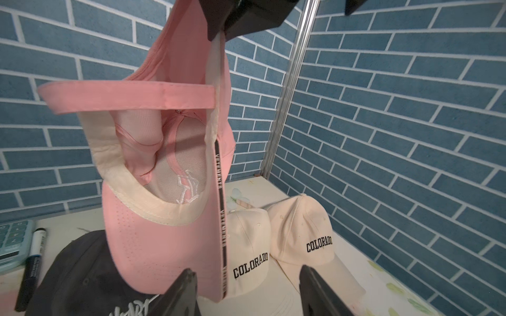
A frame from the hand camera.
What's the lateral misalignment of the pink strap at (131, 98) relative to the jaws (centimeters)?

6.7 to the left

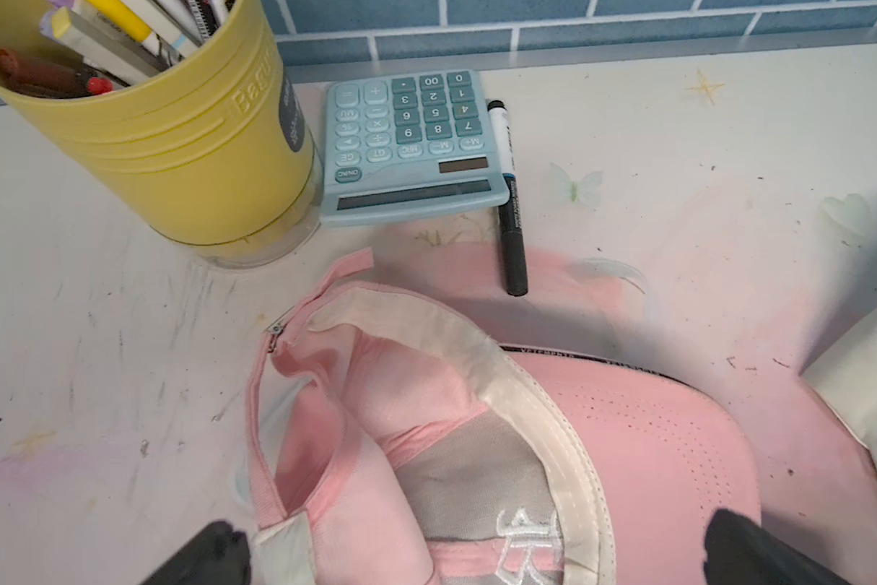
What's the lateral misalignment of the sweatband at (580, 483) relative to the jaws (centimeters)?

4.6 to the right

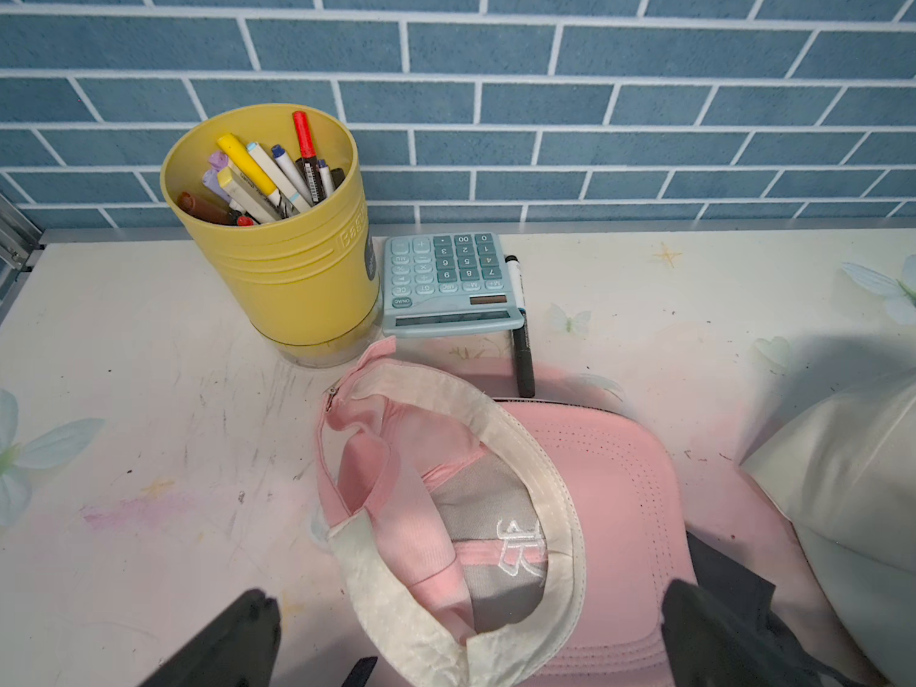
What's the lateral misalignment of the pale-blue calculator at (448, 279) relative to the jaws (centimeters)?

1.9 to the left

